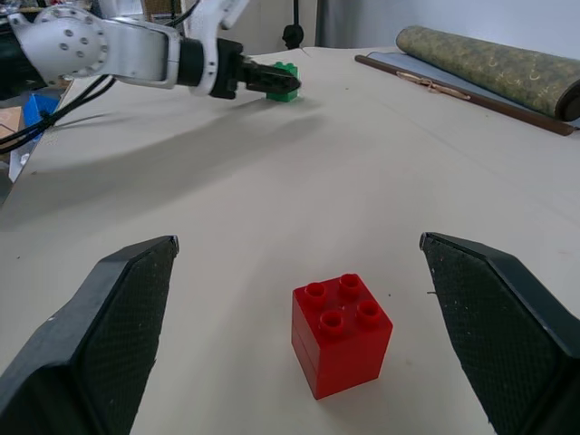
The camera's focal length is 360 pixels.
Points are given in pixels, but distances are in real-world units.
straight-line distance pixel (139, 41) to pixel (313, 172) ... 0.207 meters
the red cube z-depth ... 0.138 meters
viewer distance to pixel (468, 145) ... 0.364 meters
